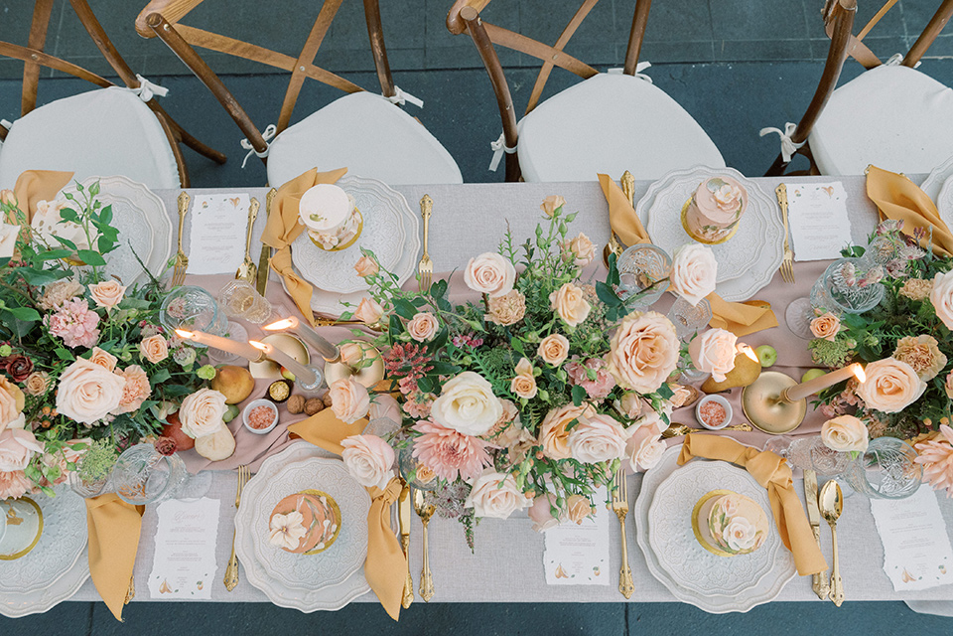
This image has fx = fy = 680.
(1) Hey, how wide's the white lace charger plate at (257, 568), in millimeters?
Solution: 239
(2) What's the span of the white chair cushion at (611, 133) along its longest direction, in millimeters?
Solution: 414
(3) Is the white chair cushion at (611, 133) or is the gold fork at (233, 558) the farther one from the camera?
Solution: white chair cushion
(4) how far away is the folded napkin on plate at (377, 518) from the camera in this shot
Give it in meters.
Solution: 1.066
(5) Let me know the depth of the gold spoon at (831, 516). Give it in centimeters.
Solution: 109.3
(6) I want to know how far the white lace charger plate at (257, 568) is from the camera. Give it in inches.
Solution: 42.7
